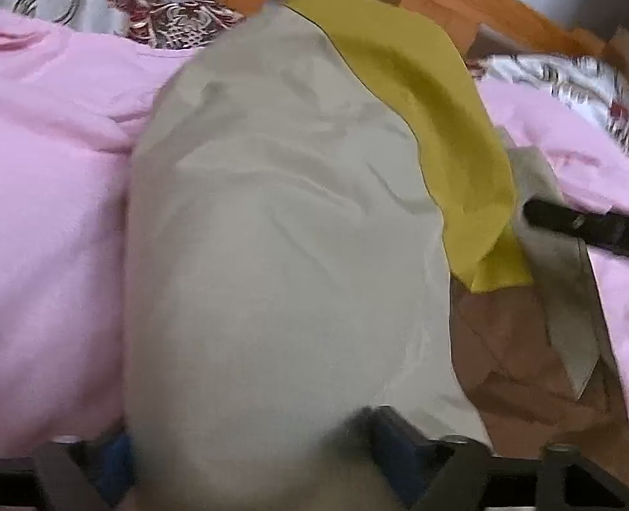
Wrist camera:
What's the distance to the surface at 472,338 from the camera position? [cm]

approx. 22.8 cm

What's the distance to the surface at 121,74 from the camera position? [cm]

approx. 31.7 cm

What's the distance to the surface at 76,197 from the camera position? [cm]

approx. 23.0 cm

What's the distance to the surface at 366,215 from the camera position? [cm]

approx. 17.8 cm

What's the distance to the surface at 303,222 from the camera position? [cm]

approx. 16.0 cm

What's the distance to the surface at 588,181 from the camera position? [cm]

approx. 41.8 cm

